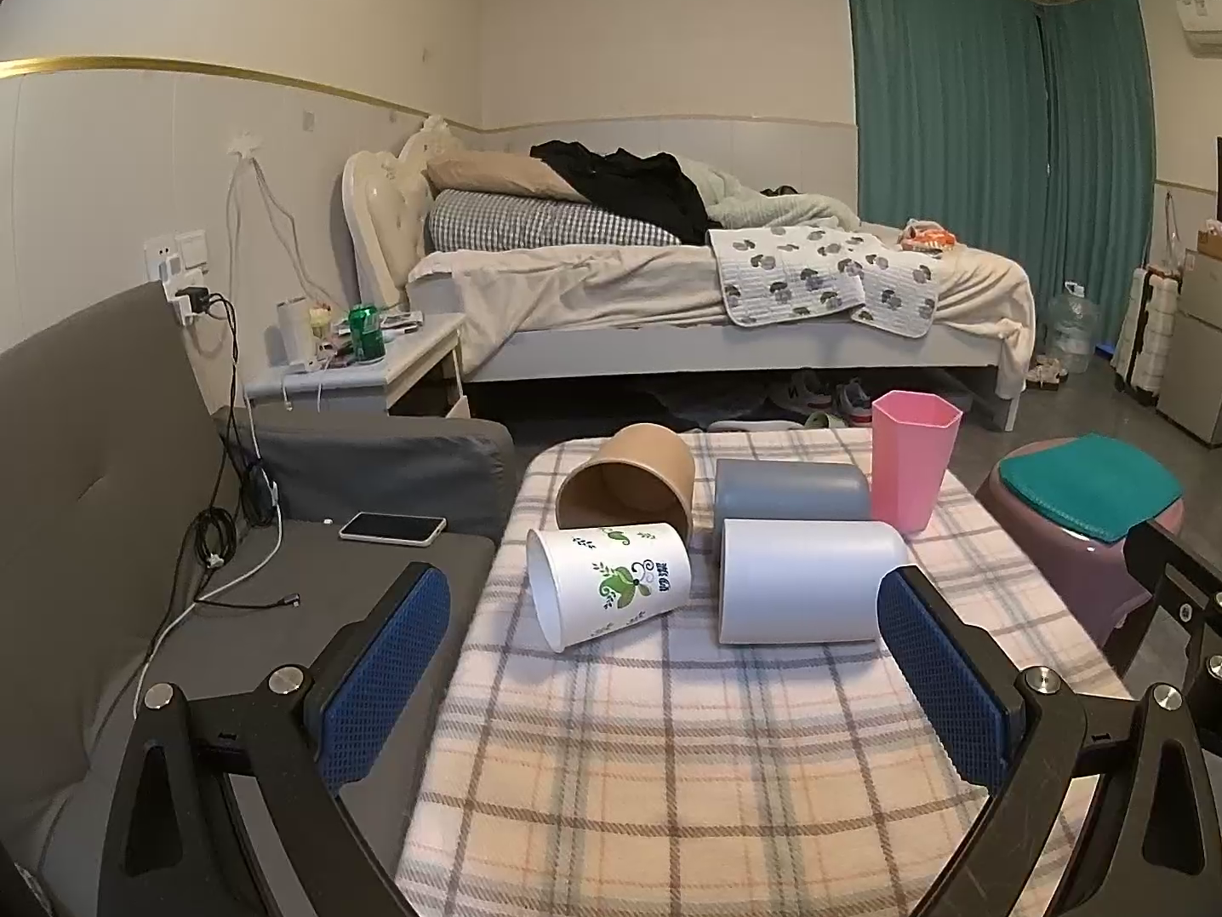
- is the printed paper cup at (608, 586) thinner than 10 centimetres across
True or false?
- True.
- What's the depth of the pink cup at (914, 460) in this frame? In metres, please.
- 0.336 metres.
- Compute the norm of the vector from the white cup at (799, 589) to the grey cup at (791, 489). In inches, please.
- 3.1 inches.
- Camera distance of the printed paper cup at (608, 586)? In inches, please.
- 10.3 inches.
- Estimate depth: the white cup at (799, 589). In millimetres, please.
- 250 millimetres.
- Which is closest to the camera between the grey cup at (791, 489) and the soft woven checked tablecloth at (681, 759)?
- The soft woven checked tablecloth.
